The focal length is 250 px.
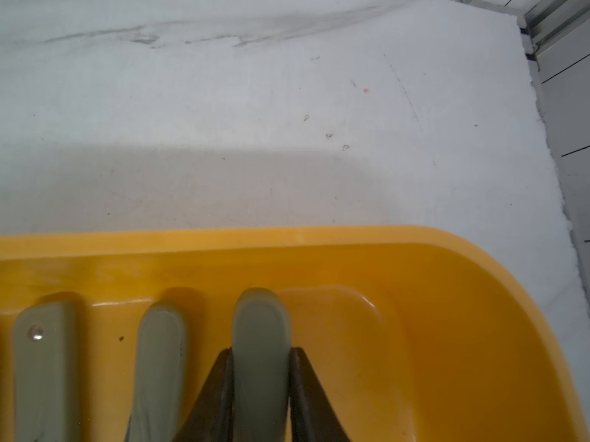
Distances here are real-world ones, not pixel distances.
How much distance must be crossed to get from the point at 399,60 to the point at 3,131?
0.249 m

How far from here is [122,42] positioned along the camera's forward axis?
133mm

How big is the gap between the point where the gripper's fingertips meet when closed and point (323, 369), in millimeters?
42

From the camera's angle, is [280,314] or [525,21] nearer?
[280,314]

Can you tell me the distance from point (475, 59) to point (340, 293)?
0.719 feet

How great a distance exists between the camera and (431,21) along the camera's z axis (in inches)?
8.62

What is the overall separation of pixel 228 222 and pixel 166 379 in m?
0.070

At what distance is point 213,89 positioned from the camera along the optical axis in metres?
0.144

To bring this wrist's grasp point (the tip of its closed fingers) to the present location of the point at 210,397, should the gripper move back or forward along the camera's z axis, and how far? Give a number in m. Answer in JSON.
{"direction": "back", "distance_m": 0.027}

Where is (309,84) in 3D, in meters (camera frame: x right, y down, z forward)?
(0.009, -0.084, 0.166)

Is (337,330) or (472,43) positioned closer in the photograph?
(337,330)

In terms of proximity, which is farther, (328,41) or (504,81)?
(504,81)

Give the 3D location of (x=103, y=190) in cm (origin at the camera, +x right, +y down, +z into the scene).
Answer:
(-9.6, -1.4, 11.3)

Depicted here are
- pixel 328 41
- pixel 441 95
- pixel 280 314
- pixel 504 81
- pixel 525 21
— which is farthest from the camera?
pixel 525 21

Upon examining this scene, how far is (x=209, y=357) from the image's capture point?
11.1cm

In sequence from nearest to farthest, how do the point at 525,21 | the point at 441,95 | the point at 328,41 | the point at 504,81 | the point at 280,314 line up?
the point at 280,314 < the point at 328,41 < the point at 441,95 < the point at 504,81 < the point at 525,21

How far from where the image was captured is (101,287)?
0.088 m

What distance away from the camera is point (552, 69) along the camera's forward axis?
277mm

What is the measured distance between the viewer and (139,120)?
126 mm

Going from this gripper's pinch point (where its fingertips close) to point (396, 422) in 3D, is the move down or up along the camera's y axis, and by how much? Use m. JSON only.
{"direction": "down", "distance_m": 0.042}

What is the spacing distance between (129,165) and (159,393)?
0.100 meters

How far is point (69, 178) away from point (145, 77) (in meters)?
0.067

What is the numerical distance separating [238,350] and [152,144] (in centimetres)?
10.8

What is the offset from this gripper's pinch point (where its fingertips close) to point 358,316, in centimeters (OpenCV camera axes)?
(4.4, -0.4, 4.0)

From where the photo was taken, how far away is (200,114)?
0.452ft

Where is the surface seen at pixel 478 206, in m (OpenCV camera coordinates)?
(0.122, -0.009, 0.186)

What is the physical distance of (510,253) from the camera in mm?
185
